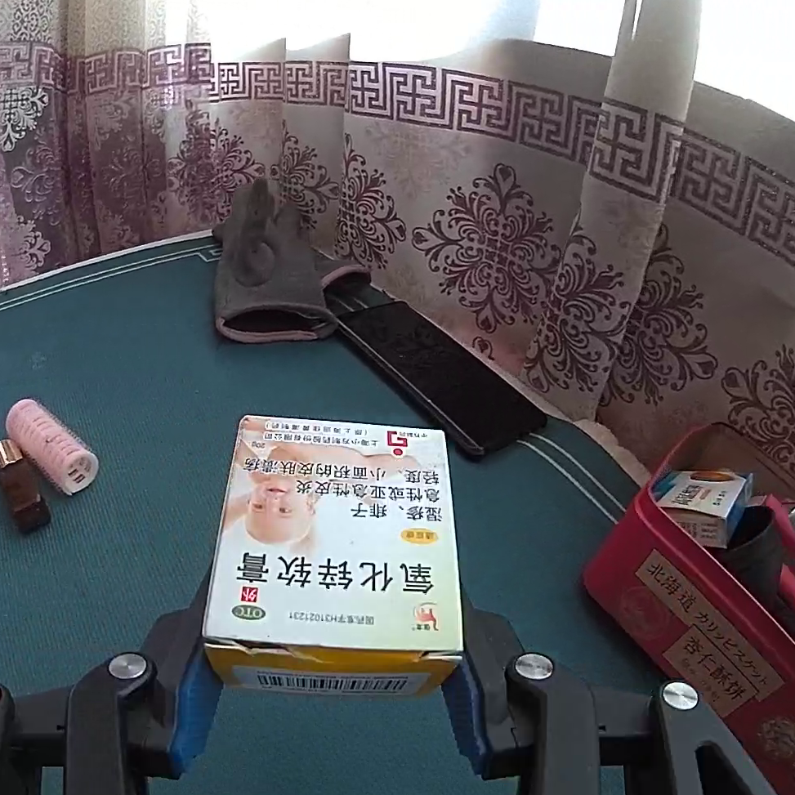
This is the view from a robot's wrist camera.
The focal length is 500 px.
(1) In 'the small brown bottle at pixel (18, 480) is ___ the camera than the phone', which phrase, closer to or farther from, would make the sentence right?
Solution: closer to
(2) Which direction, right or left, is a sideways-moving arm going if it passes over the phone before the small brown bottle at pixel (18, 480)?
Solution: left
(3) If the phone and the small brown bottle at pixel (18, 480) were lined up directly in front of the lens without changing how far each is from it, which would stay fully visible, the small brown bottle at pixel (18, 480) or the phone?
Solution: the small brown bottle
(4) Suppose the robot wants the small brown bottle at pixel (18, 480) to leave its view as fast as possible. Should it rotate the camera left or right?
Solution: right
